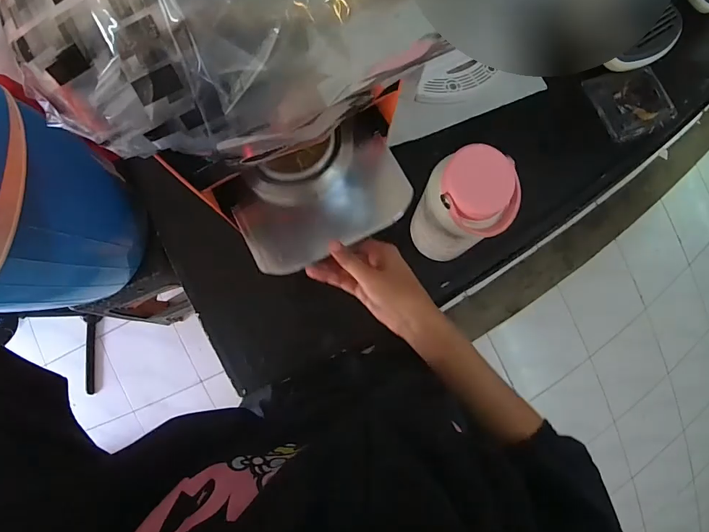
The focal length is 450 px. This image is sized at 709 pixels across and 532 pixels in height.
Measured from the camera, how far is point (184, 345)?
1.449 m

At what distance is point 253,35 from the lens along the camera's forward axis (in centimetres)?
12.4

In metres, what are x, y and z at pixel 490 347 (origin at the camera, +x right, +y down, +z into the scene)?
(0.462, 0.279, 1.437)

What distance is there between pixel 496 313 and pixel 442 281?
0.889 meters

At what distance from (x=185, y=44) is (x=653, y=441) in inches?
78.67

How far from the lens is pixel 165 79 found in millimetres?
123

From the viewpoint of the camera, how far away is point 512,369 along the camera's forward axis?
142.4 cm

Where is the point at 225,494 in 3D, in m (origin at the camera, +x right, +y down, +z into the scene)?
(-0.065, 0.129, 0.215)

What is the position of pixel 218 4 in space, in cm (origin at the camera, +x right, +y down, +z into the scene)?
(-3.9, -7.8, 11.2)

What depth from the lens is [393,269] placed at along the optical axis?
0.421 metres

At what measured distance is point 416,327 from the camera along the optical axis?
16.16 inches

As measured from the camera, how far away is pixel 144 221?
0.774 meters

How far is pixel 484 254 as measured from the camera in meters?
0.650

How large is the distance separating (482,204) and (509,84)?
0.367m

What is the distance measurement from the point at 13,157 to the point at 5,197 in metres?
0.049

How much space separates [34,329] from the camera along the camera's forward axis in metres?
1.412

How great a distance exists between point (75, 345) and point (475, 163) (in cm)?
158.2
